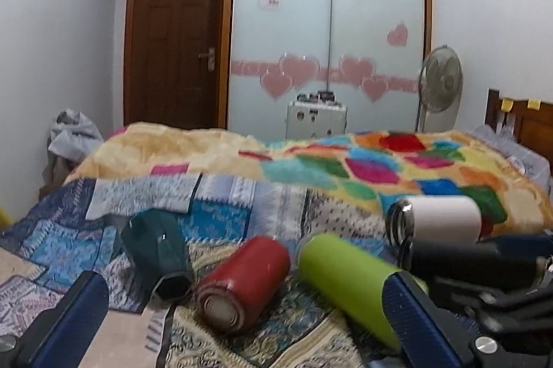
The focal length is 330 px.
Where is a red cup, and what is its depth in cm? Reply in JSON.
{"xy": [243, 285], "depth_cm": 27.3}
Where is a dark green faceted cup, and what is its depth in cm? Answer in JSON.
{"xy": [160, 258], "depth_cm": 31.6}
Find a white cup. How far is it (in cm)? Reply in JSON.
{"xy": [438, 220], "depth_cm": 38.6}
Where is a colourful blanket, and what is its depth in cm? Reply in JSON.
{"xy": [353, 167], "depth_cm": 90.8}
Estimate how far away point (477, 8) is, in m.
1.455
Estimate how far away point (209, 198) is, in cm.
64.7
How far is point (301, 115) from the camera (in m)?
1.897
